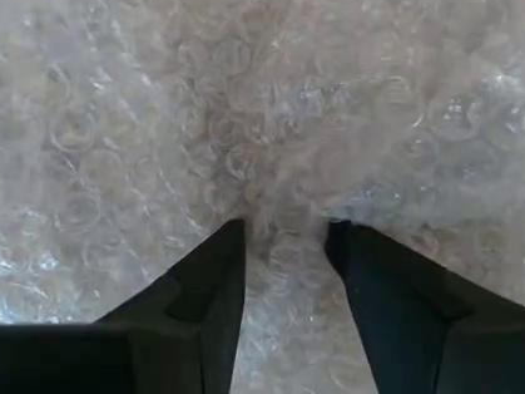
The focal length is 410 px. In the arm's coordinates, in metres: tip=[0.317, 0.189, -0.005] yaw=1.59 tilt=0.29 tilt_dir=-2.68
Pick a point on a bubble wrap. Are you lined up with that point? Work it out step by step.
Bubble wrap: at (283, 234)
Going straight down, the gripper lands at: (297, 238)
Gap right in the image ≈ -0.003 m
Gap up in the image ≈ 0.003 m
Image right, in the arm's axes = (cos(yaw), sin(yaw)) = (cos(1.59), sin(1.59)) = (-0.019, 1.000)
Image up, in the arm's axes = (-sin(yaw), cos(yaw)) = (-1.000, -0.019)
Move = gap right · image right + gap up · image up = -0.003 · (-0.019, 1.000) + 0.003 · (-1.000, -0.019) = (-0.003, -0.003) m
New position = tip + move = (0.317, 0.189) + (-0.003, -0.003) = (0.314, 0.186) m
Distance to move = √((-0.003)² + (-0.003)²) = 0.004 m
Lined up (within 0.02 m)? 0.004 < 0.02, so yes
